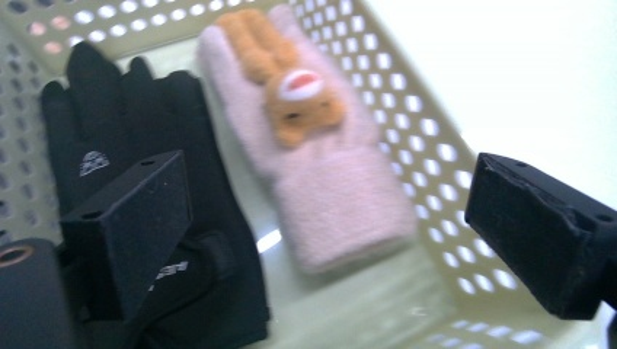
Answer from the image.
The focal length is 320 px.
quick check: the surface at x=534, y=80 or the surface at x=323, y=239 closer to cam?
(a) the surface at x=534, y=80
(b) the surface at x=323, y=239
b
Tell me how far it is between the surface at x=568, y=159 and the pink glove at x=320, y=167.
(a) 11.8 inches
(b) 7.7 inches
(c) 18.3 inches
b
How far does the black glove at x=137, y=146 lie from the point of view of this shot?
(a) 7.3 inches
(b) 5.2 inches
a
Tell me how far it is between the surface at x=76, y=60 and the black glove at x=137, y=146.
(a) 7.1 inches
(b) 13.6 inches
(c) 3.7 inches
c
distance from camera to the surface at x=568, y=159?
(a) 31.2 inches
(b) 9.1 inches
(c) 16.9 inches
b
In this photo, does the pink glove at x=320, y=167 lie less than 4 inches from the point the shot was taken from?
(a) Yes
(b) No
b
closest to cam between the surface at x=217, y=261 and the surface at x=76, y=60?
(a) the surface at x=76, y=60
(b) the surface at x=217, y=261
b
